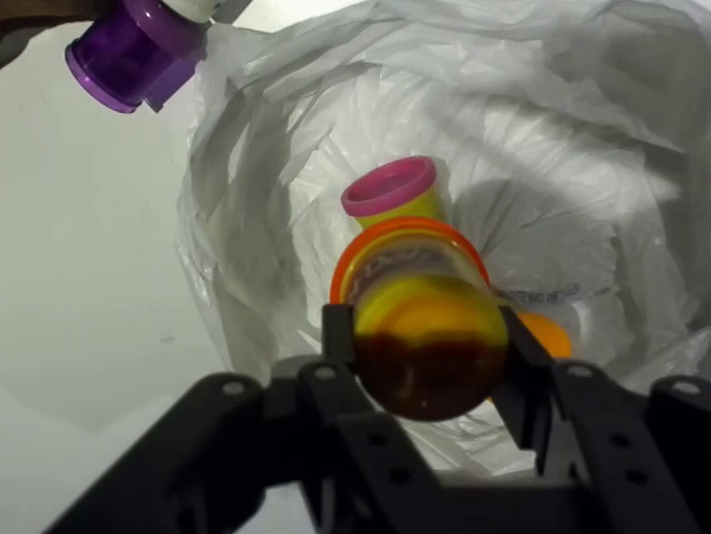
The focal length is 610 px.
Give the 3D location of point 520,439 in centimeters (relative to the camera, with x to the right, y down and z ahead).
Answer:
(3.8, 4.0, 14.4)

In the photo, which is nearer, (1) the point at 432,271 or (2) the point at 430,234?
(1) the point at 432,271

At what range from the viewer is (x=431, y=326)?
0.470ft

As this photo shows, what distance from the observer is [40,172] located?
14.49 inches

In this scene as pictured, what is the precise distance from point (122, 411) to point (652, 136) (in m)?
0.371

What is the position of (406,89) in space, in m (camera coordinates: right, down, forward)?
(0.026, -0.091, 0.312)

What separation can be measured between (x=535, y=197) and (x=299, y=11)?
15.7 centimetres

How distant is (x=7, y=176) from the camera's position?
0.373m

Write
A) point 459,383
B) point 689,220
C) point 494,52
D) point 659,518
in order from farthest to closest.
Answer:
point 689,220
point 494,52
point 459,383
point 659,518

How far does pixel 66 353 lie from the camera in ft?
1.366

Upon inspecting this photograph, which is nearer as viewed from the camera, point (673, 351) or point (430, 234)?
point (430, 234)

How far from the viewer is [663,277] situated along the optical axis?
0.328 metres

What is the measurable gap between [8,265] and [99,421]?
0.425ft

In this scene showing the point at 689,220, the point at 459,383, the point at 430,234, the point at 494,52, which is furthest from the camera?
the point at 689,220

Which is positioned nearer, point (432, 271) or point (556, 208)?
point (432, 271)

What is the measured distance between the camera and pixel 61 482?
0.466 m

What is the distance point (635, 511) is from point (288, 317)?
0.285m

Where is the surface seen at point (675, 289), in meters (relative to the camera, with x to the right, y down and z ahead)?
(0.164, 0.011, 0.328)

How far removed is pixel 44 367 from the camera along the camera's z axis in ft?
1.394

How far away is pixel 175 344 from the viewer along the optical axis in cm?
40.0

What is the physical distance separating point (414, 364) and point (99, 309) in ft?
1.035

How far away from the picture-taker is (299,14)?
12.40 inches

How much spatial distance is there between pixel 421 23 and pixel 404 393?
0.181 m
